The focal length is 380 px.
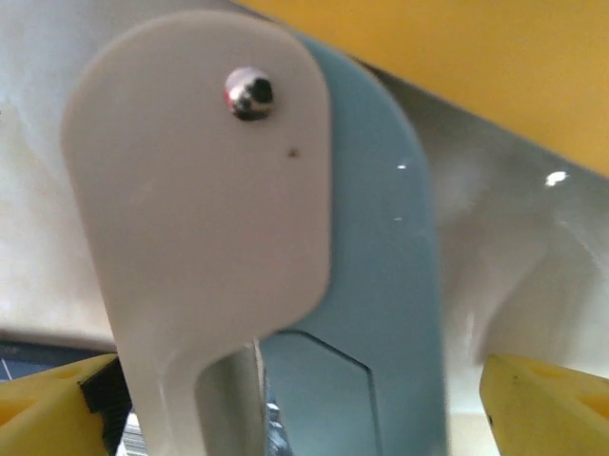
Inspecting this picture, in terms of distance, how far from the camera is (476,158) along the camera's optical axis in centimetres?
7.7

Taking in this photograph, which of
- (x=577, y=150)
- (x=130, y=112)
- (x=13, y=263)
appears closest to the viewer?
(x=130, y=112)

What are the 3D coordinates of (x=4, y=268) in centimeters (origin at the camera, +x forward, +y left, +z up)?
(11.2, 9.1, -1.1)

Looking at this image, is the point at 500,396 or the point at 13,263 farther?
the point at 13,263

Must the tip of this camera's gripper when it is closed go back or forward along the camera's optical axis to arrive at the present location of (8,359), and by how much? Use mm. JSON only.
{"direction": "forward", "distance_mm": 25}

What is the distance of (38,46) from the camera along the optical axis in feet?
0.275

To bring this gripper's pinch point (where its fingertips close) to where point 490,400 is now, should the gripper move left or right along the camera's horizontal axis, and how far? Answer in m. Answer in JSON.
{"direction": "right", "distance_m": 0.045}

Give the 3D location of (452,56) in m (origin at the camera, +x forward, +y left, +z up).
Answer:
(0.061, -0.024, 0.029)

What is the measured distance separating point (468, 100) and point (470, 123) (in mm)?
13

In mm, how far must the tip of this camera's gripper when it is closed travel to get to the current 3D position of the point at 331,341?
40

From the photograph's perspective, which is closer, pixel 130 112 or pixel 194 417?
pixel 130 112

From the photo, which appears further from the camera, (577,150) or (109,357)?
(109,357)

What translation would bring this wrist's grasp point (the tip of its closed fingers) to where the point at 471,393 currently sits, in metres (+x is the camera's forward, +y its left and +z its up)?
(0.007, -0.045, -0.009)

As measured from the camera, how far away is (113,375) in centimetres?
8.7

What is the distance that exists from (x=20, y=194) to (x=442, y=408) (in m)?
0.115

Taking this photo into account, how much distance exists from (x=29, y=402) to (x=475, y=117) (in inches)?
4.05

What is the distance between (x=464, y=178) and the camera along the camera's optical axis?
0.259 ft

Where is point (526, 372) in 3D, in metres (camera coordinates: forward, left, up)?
(0.078, -0.047, -0.030)

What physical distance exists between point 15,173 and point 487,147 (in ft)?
0.381

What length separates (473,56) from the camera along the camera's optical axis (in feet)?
0.198

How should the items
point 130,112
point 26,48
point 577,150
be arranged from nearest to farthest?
1. point 130,112
2. point 577,150
3. point 26,48

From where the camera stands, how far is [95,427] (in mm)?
80

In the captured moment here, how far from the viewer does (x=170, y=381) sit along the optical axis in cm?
6.1

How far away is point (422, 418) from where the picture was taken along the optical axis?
64 millimetres

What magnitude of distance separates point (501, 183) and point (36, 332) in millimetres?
142

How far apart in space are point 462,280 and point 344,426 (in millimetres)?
44

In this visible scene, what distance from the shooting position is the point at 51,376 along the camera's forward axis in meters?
0.078
